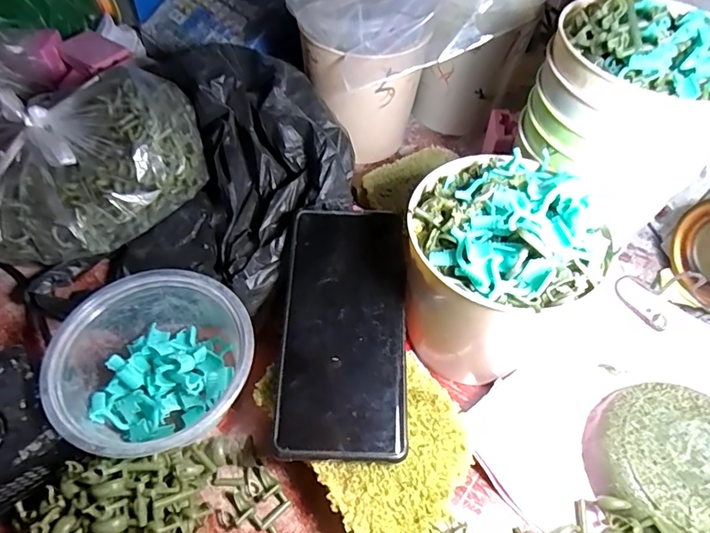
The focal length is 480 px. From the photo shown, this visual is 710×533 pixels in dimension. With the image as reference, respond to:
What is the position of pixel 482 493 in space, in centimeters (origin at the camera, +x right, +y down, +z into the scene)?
(8.0, 14.2, 30.0)

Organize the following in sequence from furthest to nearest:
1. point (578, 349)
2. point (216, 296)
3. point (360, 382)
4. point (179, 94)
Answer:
1. point (179, 94)
2. point (578, 349)
3. point (216, 296)
4. point (360, 382)

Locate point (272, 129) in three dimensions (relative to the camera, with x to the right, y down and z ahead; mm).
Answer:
(-63, -104, 365)

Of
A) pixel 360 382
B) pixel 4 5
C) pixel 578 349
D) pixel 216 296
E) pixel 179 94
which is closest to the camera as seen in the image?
pixel 360 382

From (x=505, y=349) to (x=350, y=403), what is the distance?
0.122 m

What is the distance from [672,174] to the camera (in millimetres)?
296

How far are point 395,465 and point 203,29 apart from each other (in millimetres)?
487

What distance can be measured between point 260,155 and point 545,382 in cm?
26.8

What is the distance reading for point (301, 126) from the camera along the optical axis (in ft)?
1.171

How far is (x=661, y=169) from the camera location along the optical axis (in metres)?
0.294

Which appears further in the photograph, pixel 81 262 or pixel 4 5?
pixel 4 5

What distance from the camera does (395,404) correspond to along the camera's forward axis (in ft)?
0.902

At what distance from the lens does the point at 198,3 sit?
21.22 inches

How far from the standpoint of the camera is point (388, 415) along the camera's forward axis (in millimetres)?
271

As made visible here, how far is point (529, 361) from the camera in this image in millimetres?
336

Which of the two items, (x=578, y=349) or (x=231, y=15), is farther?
(x=231, y=15)

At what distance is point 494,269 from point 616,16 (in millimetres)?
153

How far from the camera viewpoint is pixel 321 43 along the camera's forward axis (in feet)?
1.221

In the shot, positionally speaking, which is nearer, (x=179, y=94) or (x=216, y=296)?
(x=216, y=296)

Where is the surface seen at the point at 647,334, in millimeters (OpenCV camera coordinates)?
(224, 52, 367)

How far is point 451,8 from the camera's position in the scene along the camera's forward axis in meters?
0.388

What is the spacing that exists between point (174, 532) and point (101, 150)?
0.257 meters

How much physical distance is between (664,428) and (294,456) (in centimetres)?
22.5
